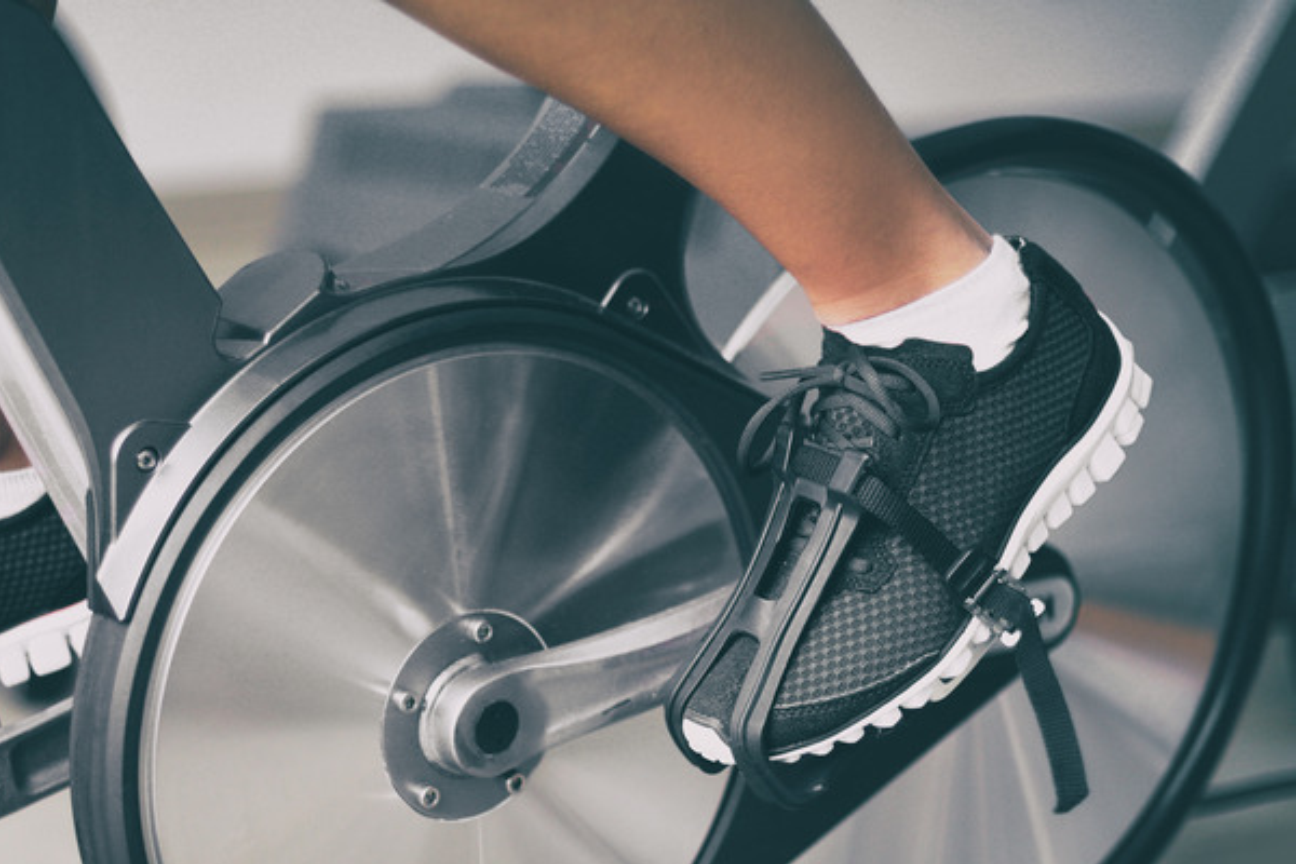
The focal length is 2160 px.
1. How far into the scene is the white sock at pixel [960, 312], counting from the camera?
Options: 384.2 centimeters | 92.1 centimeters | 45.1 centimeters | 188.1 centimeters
92.1 centimeters
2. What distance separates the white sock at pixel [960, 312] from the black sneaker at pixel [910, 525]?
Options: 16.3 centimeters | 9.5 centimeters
9.5 centimeters
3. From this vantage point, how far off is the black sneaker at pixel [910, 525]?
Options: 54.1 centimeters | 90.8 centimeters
90.8 centimeters
